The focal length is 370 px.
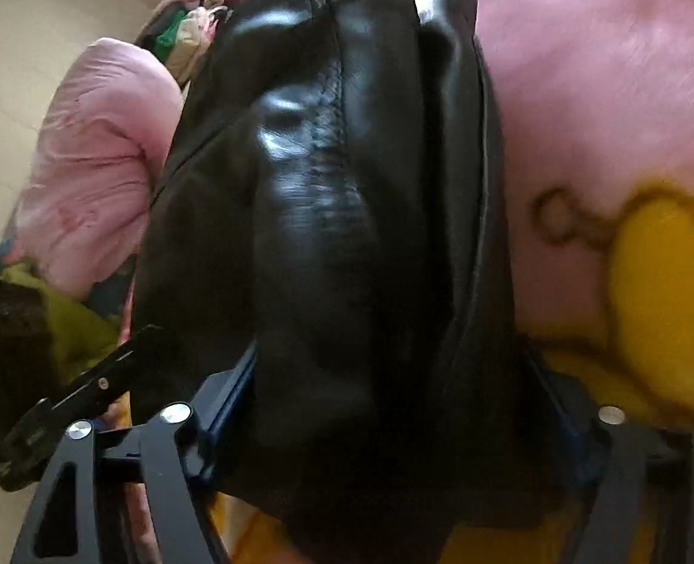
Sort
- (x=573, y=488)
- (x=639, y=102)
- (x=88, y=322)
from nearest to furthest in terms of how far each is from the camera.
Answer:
(x=573, y=488), (x=639, y=102), (x=88, y=322)

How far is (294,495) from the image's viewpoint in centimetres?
9.1

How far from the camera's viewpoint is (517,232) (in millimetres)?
110

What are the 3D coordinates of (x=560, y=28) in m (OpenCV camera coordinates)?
(0.090, -0.110, 0.112)

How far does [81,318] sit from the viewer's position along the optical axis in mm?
703

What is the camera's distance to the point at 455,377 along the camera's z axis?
0.082 meters

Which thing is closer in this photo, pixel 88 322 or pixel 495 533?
pixel 495 533

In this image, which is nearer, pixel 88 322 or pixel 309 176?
pixel 309 176

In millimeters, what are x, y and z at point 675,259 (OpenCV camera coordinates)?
(86, -3, 69)

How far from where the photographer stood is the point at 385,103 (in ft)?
0.313

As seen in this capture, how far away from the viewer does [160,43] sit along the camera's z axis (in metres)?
1.530

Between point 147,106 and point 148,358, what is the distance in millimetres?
860

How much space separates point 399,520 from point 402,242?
0.074 metres

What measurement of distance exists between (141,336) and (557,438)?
6.59 inches

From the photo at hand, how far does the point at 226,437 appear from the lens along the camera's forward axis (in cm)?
8.0

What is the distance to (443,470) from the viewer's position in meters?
0.082

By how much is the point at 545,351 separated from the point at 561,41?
126 mm

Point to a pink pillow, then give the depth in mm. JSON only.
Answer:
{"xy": [96, 162], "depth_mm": 702}
